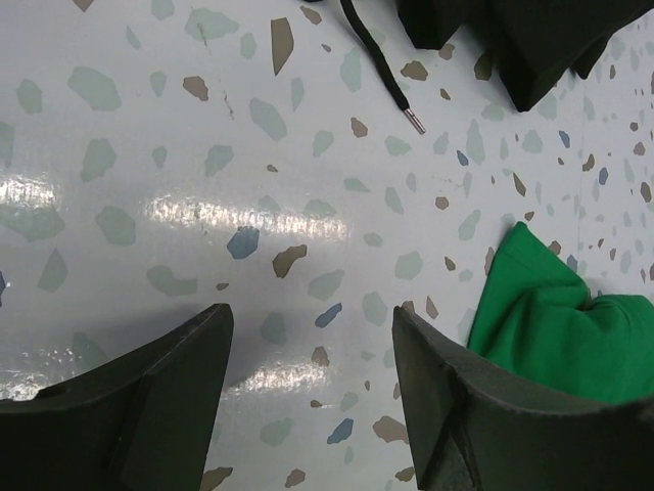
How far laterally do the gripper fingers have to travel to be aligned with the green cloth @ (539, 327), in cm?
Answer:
12.9 right
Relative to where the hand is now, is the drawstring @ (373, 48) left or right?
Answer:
right
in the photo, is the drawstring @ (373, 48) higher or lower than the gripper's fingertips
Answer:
higher
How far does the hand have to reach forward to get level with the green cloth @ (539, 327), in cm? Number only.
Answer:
3.9
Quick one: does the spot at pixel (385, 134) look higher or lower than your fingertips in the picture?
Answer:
higher
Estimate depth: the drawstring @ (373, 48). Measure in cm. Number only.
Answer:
19.8
